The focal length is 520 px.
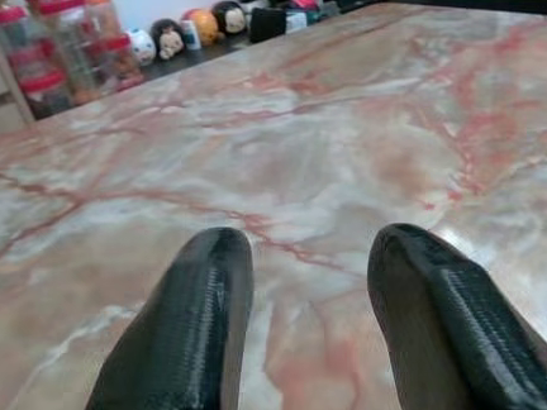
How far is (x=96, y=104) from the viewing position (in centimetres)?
77.8

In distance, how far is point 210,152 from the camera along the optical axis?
0.534 metres

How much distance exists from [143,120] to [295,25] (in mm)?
840

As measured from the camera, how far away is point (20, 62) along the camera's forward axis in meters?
1.129

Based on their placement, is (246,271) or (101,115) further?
(101,115)

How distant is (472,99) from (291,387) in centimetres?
37.8

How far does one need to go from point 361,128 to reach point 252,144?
4.38 inches

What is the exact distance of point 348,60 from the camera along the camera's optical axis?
0.708m

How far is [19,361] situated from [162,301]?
0.979 ft

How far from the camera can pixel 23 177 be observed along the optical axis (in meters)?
0.589

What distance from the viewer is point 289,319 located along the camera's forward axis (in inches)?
11.98

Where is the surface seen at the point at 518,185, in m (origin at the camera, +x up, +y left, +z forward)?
(0.014, -0.180, 0.377)

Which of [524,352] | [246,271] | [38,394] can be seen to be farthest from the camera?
[38,394]

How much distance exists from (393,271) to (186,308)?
0.124 ft

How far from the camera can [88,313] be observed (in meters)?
0.347

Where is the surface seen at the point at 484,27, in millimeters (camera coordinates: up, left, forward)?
(247, -292, 715)

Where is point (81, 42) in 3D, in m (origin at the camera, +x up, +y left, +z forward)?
(0.385, 0.455, 1.211)

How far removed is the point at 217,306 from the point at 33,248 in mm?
421

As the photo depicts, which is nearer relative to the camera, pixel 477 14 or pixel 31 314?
pixel 31 314

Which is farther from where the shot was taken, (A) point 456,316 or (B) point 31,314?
(B) point 31,314

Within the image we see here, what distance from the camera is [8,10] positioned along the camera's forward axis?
1104mm

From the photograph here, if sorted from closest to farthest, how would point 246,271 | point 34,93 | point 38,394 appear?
point 246,271 → point 38,394 → point 34,93

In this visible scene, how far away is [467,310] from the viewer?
0.066 metres
